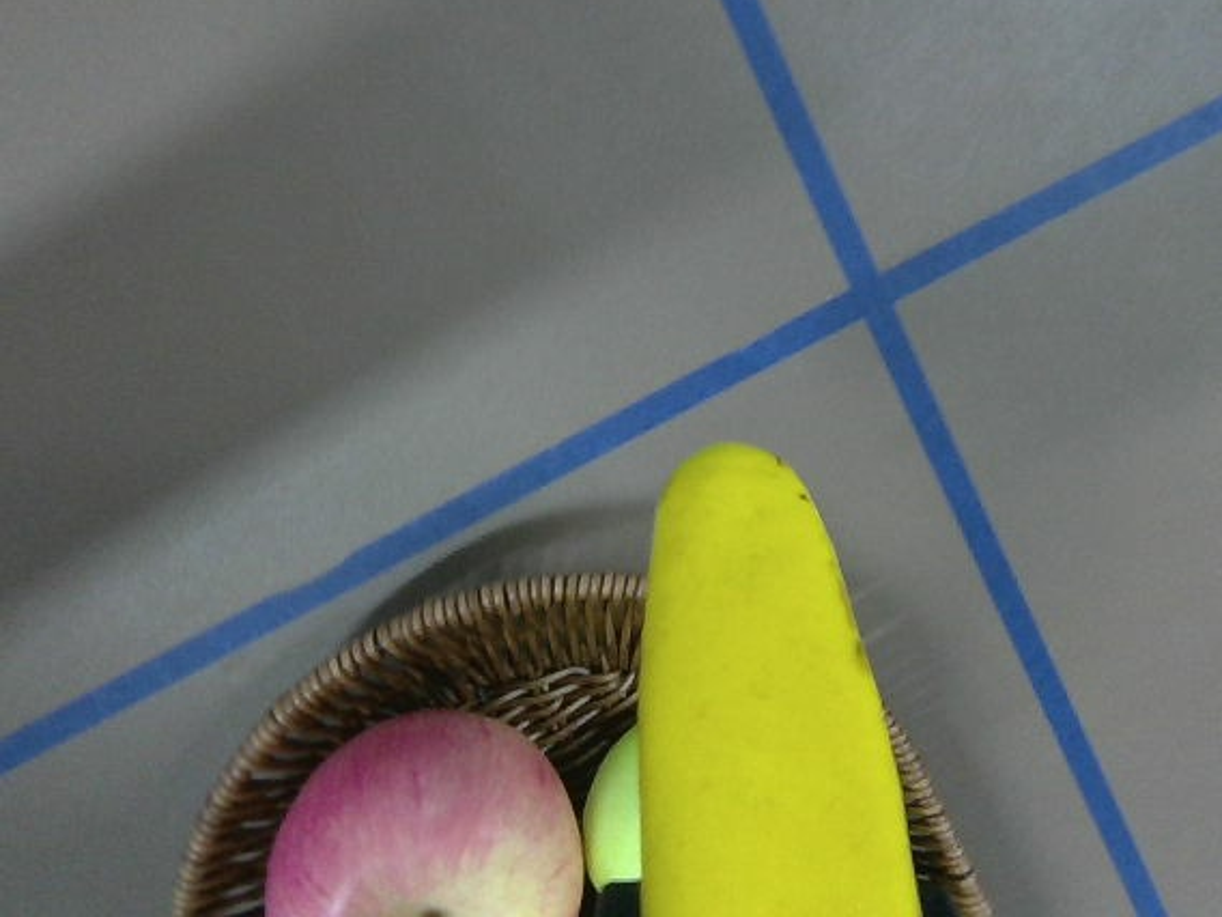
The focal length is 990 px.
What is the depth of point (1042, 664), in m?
0.32
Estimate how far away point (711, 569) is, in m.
0.17
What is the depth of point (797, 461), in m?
0.30
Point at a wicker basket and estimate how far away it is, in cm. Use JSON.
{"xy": [538, 653], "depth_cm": 27.8}
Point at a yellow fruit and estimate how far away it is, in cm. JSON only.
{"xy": [771, 797], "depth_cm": 12.9}
